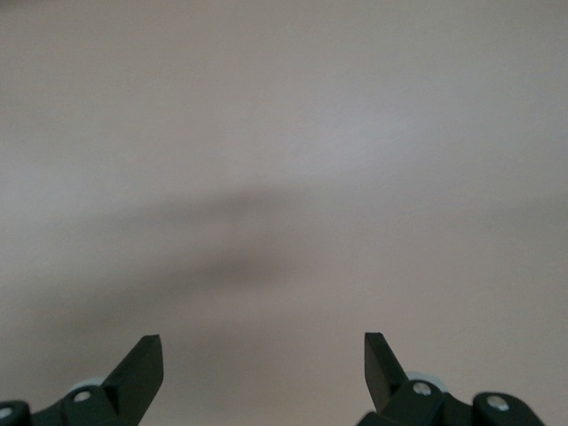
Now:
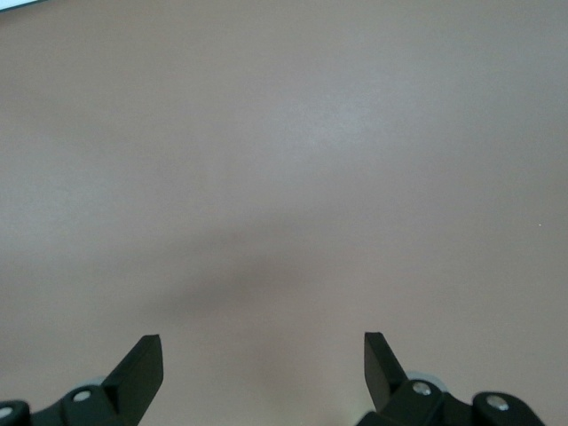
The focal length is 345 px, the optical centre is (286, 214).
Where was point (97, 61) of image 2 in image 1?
[106, 76]
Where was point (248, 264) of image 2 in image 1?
[277, 355]
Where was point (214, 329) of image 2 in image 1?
out of view
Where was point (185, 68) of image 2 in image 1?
[221, 97]
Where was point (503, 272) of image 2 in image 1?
out of view
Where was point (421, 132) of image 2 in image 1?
[521, 211]
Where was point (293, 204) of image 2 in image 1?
[344, 285]
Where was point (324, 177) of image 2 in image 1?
[389, 255]
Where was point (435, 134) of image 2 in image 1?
[539, 215]
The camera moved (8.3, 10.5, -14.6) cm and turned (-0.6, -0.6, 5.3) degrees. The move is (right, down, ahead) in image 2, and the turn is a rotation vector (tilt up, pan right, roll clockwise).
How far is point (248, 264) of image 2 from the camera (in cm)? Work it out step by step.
Match in image 1: (277, 355)
Lens distortion: small
Without the rotation = (277, 355) rotated by (0.6, 0.6, -5.3) degrees = (293, 351)
Shift in y = 351 - 264 = 87 px
Pixels from centre = 351 - 214 = 137 px
Depth = (focal length * move down - pixels from centre * move ahead) / shift = (345 * 10.5 - 137 * (-14.6)) / 87 = (3622.5 - (-2000.2)) / 87 = 5622.7 / 87 = 64.6 cm
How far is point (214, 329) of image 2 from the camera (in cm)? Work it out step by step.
Match in image 1: out of view, so can't triangulate
Depth ≈ 66.6 cm
